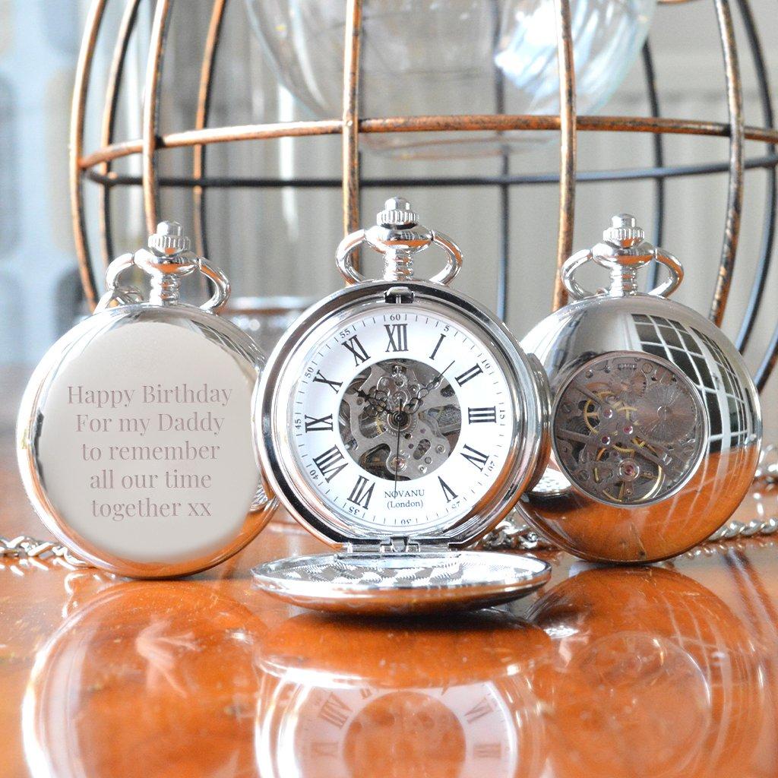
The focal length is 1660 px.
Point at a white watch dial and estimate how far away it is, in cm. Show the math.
Pixel: (399, 419)
Edges: (303, 346), (492, 484)
Span in pixels = sqrt((492 - 303)^2 + (484 - 346)^2) = 234 px
Physical span ≈ 4.0 cm
Distance from the camera = focal length * physical span / span in pixels = 1660 * 4.0 / 234 = 28.4 cm
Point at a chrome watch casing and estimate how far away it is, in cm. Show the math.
Pixel: (410, 542)
Edges: (391, 611), (400, 203)
Span in pixels = sqrt((400 - 391)^2 + (611 - 203)^2) = 408 px
Physical span ≈ 6.9 cm
Distance from the camera = focal length * physical span / span in pixels = 1660 * 6.9 / 408 = 28.1 cm
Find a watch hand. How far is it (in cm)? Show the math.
Pixel: (397, 449)
Edges: (395, 493), (399, 410)
Span in pixels = sqrt((399 - 395)^2 + (493 - 410)^2) = 83 px
Physical span ≈ 1.4 cm
Distance from the camera = focal length * physical span / span in pixels = 1660 * 1.4 / 83 = 28.0 cm
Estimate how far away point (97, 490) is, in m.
0.291
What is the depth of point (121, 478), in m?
0.292
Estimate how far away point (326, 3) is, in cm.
36.9
